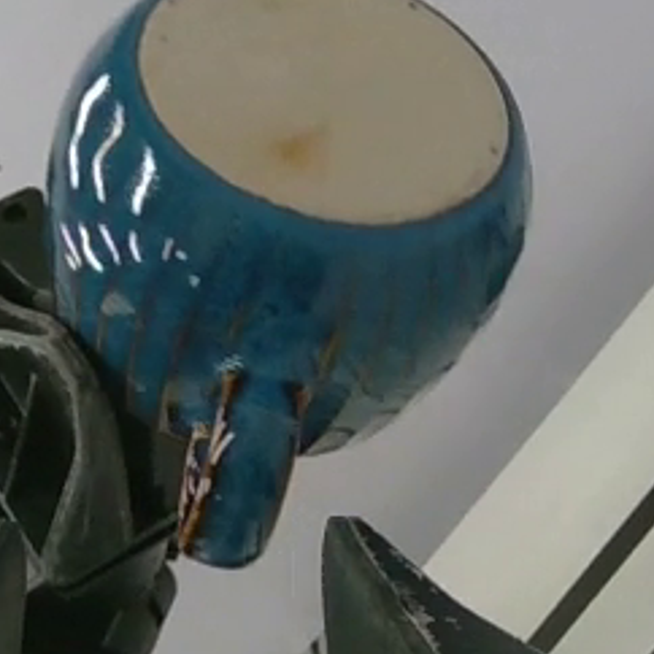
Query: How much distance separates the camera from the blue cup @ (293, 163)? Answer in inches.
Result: 6.5
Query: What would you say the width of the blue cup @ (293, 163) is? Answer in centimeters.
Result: 8.7
